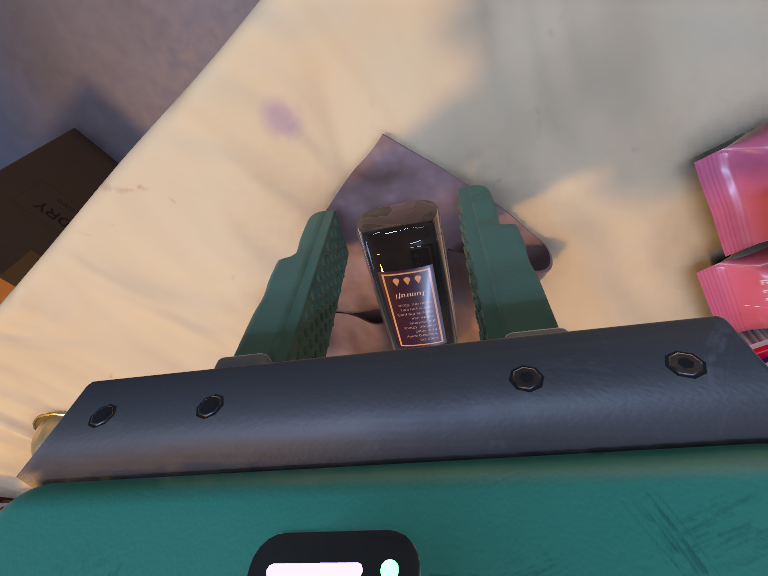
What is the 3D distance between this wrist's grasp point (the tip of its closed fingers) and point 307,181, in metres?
0.038

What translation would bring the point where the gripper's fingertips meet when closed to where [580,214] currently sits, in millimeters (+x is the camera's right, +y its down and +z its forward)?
(69, -4, 3)

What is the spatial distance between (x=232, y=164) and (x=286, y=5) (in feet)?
0.181

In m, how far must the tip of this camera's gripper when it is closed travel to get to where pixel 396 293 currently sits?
0.026

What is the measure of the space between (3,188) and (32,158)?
3.93 inches

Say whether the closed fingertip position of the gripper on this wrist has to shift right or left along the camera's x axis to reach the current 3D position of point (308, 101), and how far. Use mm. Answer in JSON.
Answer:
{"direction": "left", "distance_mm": 31}

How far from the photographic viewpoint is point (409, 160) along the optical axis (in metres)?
0.142

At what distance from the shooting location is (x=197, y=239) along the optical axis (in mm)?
170

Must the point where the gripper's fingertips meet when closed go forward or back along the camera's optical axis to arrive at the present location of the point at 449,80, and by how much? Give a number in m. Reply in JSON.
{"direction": "back", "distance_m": 0.024}

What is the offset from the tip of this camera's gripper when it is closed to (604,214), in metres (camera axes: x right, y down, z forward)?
(0.078, -0.004, 0.004)

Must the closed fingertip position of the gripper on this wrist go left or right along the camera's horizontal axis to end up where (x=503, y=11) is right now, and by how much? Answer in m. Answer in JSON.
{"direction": "right", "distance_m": 0.028}

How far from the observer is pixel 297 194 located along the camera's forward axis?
0.154 m

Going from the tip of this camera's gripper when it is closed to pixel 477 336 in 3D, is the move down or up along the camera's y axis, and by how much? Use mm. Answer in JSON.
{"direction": "down", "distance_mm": 46}

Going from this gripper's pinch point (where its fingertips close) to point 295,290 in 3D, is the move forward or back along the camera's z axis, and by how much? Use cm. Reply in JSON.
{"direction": "back", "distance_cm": 3.9}

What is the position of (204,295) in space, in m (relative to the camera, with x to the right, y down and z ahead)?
(-0.085, 0.004, 0.191)

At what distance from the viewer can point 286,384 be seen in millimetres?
67

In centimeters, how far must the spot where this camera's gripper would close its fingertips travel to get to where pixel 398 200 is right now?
0.9

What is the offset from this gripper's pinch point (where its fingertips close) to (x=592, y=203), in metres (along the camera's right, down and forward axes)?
(0.072, -0.007, 0.001)

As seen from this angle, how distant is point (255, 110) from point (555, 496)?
0.448 ft

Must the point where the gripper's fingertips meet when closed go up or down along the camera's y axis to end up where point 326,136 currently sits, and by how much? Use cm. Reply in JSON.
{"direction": "up", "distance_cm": 2.8}
